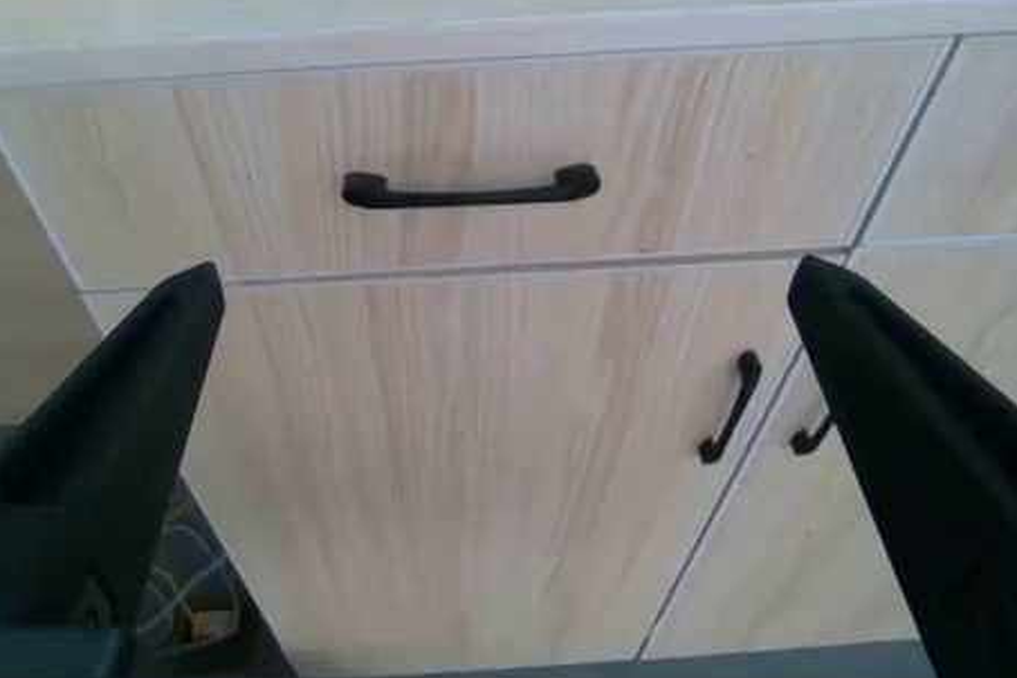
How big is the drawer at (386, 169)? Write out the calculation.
Actual span ~ 45.0 cm
Edge pixels: (29, 191), (896, 138)
Span in pixels = sqrt((896 - 29)**2 + (191 - 138)**2) = 869 px
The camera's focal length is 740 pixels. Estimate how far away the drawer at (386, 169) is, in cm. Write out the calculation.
Distance = focal length * actual span / span in pixels = 740 * 45.0 / 869 = 38.3 cm
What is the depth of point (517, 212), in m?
0.402
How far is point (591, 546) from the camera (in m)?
0.749
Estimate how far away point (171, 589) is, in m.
1.035
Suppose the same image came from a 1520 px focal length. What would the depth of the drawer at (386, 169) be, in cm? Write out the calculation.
Distance = focal length * actual span / span in pixels = 1520 * 45.0 / 869 = 78.7 cm
